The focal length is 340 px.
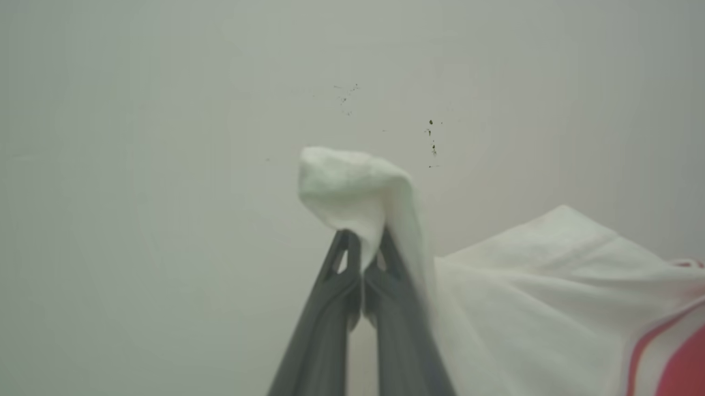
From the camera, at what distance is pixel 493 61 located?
16.95 inches

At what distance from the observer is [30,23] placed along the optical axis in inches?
13.54

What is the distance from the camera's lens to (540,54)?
436 millimetres

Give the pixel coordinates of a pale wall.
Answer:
(146,140)

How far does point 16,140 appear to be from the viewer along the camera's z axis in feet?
1.10

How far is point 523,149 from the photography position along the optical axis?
0.44 meters

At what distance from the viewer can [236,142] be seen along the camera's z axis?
388 millimetres

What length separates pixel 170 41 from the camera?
0.37 meters
